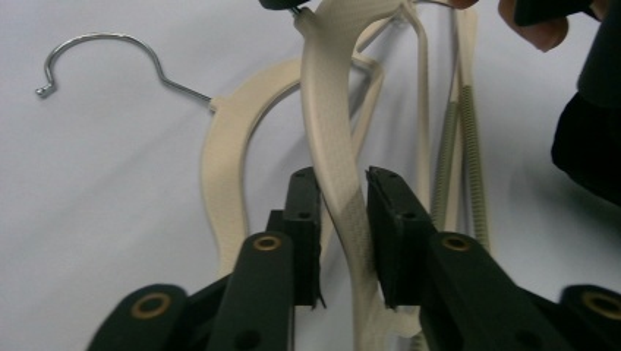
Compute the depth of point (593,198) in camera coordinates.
19.3 centimetres
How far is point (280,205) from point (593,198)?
19.4 centimetres
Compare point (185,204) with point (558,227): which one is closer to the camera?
point (185,204)
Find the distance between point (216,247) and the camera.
12.6 centimetres
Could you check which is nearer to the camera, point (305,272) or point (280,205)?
point (305,272)
